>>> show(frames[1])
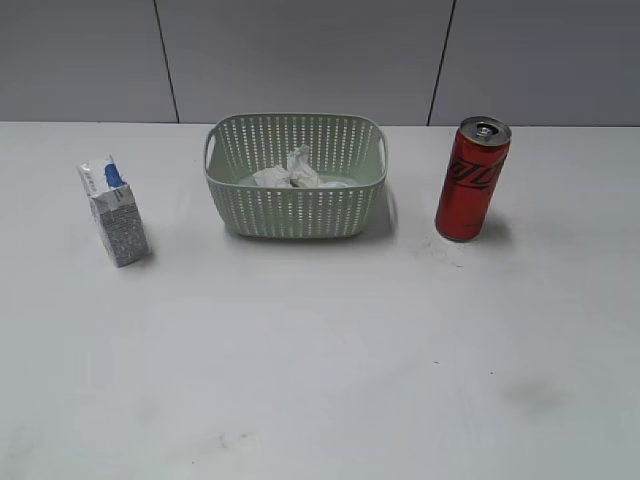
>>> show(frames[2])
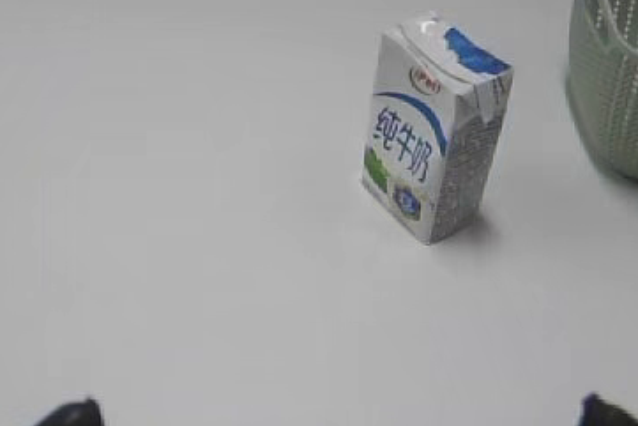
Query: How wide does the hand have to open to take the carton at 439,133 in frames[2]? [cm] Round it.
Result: 7 cm
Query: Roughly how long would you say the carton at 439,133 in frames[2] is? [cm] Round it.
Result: 12 cm
